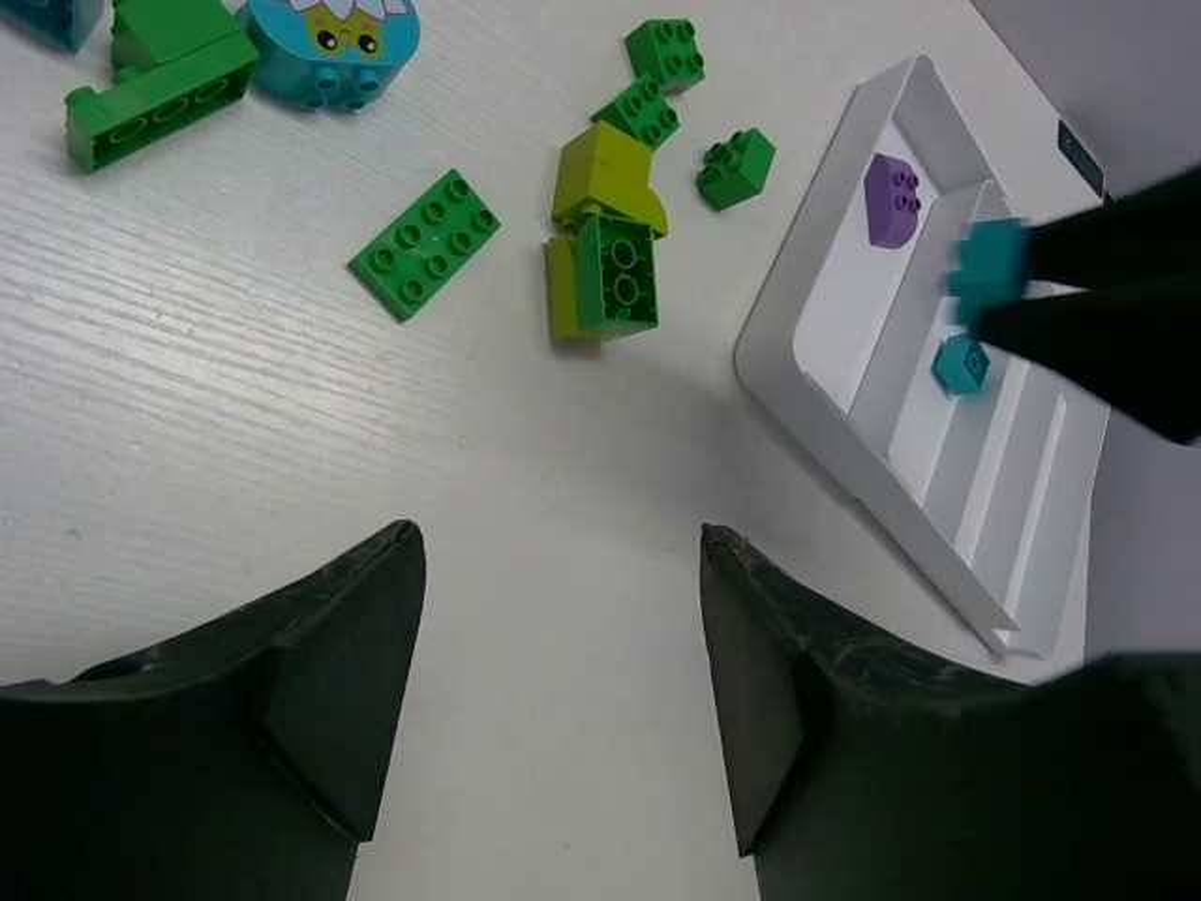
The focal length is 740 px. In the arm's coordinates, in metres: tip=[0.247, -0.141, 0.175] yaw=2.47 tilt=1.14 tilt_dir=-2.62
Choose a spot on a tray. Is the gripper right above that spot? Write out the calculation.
Tray: at (807, 404)
Where the gripper would land: (306, 541)
Offset right in the picture: about 0.254 m
Offset up in the picture: about 0.076 m
Picture right, in the arm's axes = (cos(yaw), sin(yaw)) = (cos(2.47), sin(2.47)) = (-0.783, 0.622)
Picture up, in the arm's axes = (-sin(yaw), cos(yaw)) = (-0.622, -0.783)
Move = offset right * picture right + offset up * picture up = 0.254 * (-0.783, 0.622) + 0.076 * (-0.622, -0.783) = (-0.246, 0.098) m
Goal = tip + move = (0.247, -0.141) + (-0.246, 0.098) = (0.001, -0.043) m
Distance to move = sqrt((-0.246)^2 + 0.098^2) = 0.265 m
Lined up (within 0.02 m)? 0.265 >= 0.02, so no
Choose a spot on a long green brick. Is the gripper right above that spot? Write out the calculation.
Long green brick: at (160, 113)
Where the gripper would land: (306, 541)
Offset right in the picture: about -0.061 m
Offset up in the picture: about 0.142 m
Picture right, in the arm's axes = (cos(yaw), sin(yaw)) = (cos(2.47), sin(2.47)) = (-0.783, 0.622)
Picture up, in the arm's axes = (-sin(yaw), cos(yaw)) = (-0.622, -0.783)
Move = offset right * picture right + offset up * picture up = -0.061 * (-0.783, 0.622) + 0.142 * (-0.622, -0.783) = (-0.041, -0.149) m
Goal = tip + move = (0.247, -0.141) + (-0.041, -0.149) = (0.206, -0.290) m
Distance to move = sqrt((-0.041)^2 + (-0.149)^2) = 0.155 m
Lined up (within 0.02 m)? 0.155 >= 0.02, so no
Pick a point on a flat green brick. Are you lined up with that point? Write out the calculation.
Flat green brick: at (426, 244)
Where the gripper would land: (306, 541)
Offset right in the picture: about 0.038 m
Offset up in the picture: about 0.122 m
Picture right, in the arm's axes = (cos(yaw), sin(yaw)) = (cos(2.47), sin(2.47)) = (-0.783, 0.622)
Picture up, in the arm's axes = (-sin(yaw), cos(yaw)) = (-0.622, -0.783)
Move = offset right * picture right + offset up * picture up = 0.038 * (-0.783, 0.622) + 0.122 * (-0.622, -0.783) = (-0.106, -0.072) m
Goal = tip + move = (0.247, -0.141) + (-0.106, -0.072) = (0.141, -0.213) m
Distance to move = sqrt((-0.106)^2 + (-0.072)^2) = 0.128 m
Lined up (within 0.02 m)? 0.128 >= 0.02, so no
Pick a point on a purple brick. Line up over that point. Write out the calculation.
Purple brick: at (892, 198)
Where the gripper would land: (306, 541)
Offset right in the picture: about 0.357 m
Offset up in the picture: about 0.229 m
Picture right, in the arm's axes = (cos(yaw), sin(yaw)) = (cos(2.47), sin(2.47)) = (-0.783, 0.622)
Picture up, in the arm's axes = (-sin(yaw), cos(yaw)) = (-0.622, -0.783)
Move = offset right * picture right + offset up * picture up = 0.357 * (-0.783, 0.622) + 0.229 * (-0.622, -0.783) = (-0.422, 0.043) m
Goal = tip + move = (0.247, -0.141) + (-0.422, 0.043) = (-0.175, -0.098) m
Distance to move = sqrt((-0.422)^2 + 0.043^2) = 0.424 m
Lined up before the move (within 0.02 m)? 0.424 >= 0.02, so no
